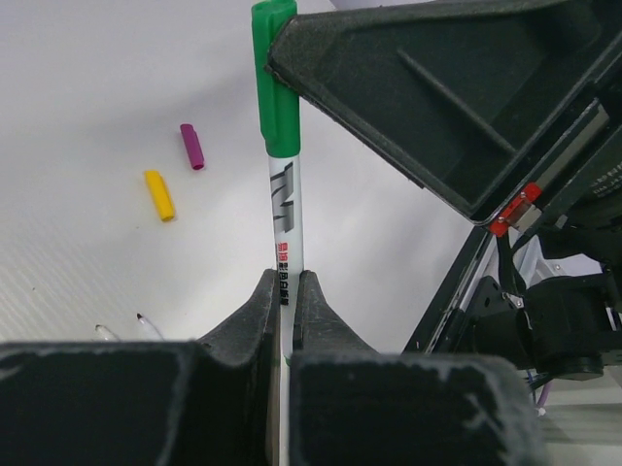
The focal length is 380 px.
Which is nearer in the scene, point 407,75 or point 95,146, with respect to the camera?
point 407,75

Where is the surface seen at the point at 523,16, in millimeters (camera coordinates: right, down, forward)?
(61, -63, 107)

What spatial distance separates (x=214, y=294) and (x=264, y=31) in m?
0.236

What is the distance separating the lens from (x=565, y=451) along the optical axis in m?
0.877

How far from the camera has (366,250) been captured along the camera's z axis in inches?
16.17

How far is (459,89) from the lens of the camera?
0.112 m

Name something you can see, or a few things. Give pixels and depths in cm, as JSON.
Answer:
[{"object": "purple cap", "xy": [190, 146], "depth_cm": 33.3}, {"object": "yellow cap", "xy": [159, 194], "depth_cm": 30.0}]

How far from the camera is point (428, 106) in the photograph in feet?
0.365

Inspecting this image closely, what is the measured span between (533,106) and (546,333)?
0.295 m

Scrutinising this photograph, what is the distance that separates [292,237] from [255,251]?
0.687ft

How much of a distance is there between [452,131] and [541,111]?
28 mm

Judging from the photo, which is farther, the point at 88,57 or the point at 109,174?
the point at 88,57

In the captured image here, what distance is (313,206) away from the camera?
39.3cm

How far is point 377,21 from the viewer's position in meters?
0.097

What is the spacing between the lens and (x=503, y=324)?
0.395m

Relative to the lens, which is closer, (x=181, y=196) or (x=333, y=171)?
(x=181, y=196)

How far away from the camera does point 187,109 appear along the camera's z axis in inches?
13.96

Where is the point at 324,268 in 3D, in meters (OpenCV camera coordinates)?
(0.014, 0.032, 0.369)
